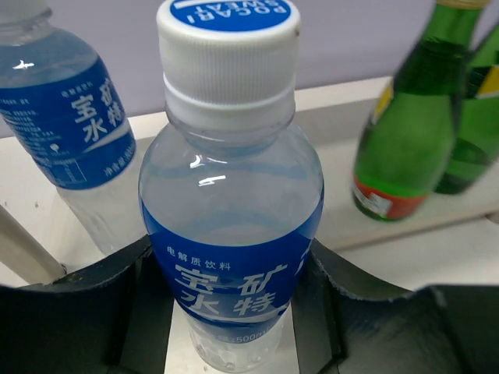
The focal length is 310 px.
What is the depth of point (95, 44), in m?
0.45
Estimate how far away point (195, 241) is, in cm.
7.8
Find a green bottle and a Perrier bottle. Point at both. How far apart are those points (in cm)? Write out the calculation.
Green bottle: at (475, 152), depth: about 24.5 cm
Perrier bottle: at (408, 140), depth: about 21.0 cm
Offset in the image plane: about 7.4 cm
Depth offset = 24.5 - 21.0 = 3.5 cm
Distance = sqrt(offset in the image plane^2 + depth offset^2) = sqrt(7.4^2 + 3.5^2) = 8.2 cm
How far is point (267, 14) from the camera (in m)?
0.06
